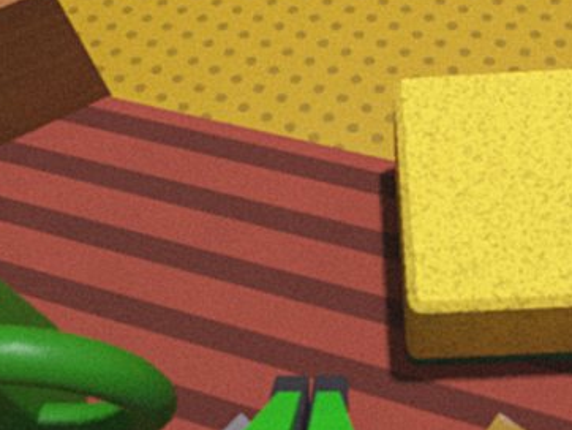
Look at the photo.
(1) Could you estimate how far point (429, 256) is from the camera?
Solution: 0.148 metres.
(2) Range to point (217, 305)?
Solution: 0.195 metres.
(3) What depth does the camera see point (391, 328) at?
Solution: 0.183 metres.
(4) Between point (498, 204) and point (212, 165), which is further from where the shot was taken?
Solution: Point (212, 165).
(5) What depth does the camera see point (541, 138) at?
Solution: 0.160 metres.
